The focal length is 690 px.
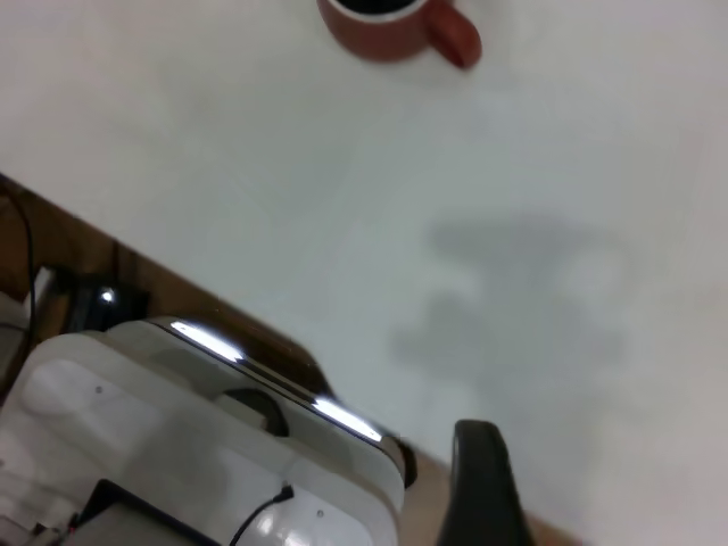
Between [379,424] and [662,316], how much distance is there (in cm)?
22.2

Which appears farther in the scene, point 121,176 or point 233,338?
point 233,338

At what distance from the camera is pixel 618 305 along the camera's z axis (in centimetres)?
50.9

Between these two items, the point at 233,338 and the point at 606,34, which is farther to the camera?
the point at 233,338

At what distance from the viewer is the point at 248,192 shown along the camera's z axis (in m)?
0.53

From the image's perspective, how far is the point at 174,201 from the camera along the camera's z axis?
0.54 meters

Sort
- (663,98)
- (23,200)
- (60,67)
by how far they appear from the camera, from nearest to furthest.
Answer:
(663,98)
(60,67)
(23,200)

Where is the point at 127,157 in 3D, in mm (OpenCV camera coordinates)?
(-179, -94, 541)

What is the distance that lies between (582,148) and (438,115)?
108mm

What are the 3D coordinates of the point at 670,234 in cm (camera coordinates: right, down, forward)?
(22.6, -3.2, 50.4)

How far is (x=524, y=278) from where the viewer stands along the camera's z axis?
1.689ft

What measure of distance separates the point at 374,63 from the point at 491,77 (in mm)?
87

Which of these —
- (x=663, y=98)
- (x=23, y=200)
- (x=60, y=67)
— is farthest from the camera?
(x=23, y=200)

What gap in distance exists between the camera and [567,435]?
0.52m

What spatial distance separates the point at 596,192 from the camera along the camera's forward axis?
1.667ft

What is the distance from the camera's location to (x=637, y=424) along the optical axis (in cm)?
51.0

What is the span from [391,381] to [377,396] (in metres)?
0.02

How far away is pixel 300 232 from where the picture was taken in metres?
0.53

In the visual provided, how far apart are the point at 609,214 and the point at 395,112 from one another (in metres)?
0.17

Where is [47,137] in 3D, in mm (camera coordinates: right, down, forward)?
(-243, -111, 547)

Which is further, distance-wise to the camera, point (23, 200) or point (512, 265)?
point (23, 200)

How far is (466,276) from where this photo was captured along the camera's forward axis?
519 mm

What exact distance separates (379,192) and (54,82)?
269 mm
